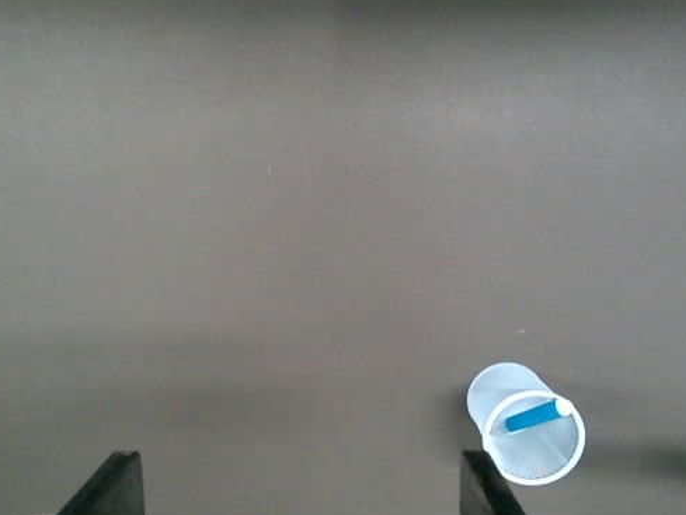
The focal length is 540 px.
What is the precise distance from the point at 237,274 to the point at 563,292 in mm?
339

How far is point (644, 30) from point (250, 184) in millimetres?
408

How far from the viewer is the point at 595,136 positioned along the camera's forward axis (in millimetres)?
544

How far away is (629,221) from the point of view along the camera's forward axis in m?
0.55

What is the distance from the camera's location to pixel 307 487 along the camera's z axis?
60.1cm

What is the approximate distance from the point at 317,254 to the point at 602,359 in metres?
0.32

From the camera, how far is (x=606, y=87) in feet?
1.76

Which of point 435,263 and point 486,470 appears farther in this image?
point 435,263

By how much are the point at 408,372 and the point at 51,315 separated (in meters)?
0.40

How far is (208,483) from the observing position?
1.979 ft

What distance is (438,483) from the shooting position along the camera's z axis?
0.60 m

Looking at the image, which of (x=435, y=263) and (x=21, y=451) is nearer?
(x=435, y=263)

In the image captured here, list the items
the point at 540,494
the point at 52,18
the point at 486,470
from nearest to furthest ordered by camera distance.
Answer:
the point at 486,470
the point at 52,18
the point at 540,494

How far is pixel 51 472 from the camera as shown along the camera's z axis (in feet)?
1.99

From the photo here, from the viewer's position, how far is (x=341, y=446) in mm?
593

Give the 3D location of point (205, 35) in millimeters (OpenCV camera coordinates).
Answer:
(-136, -219, 539)

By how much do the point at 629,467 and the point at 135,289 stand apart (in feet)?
1.87

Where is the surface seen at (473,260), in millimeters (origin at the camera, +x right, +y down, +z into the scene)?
(134, 3, 563)

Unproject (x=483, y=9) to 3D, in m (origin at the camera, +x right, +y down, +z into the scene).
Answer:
(0.134, -0.238, 0.531)

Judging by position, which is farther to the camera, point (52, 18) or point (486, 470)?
point (52, 18)

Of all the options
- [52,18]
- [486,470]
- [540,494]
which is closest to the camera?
[486,470]

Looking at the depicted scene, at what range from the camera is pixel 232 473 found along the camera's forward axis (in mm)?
601

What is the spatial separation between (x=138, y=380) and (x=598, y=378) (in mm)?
498
